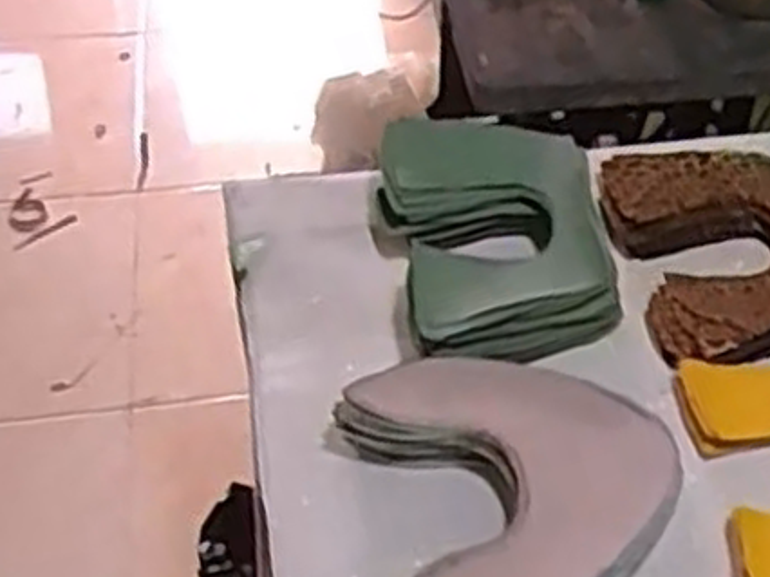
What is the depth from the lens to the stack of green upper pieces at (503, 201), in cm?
79.9
